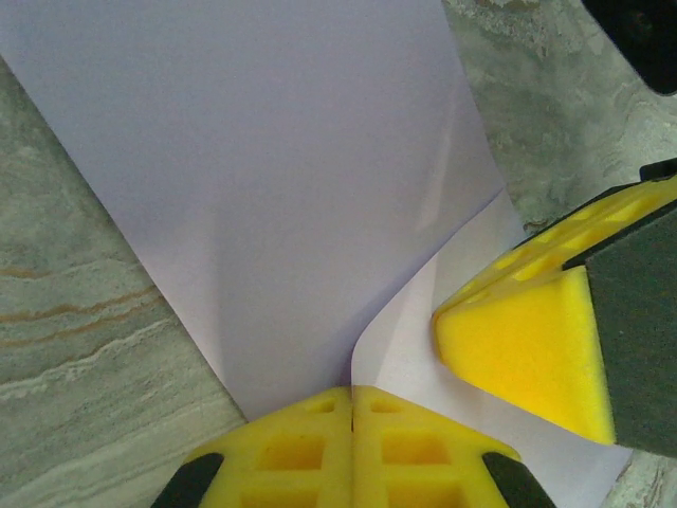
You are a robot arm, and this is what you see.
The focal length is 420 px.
hand-frame displacement to the paper located at (577, 470) ... right by 78 mm, down by 55 mm, forward by 27 mm
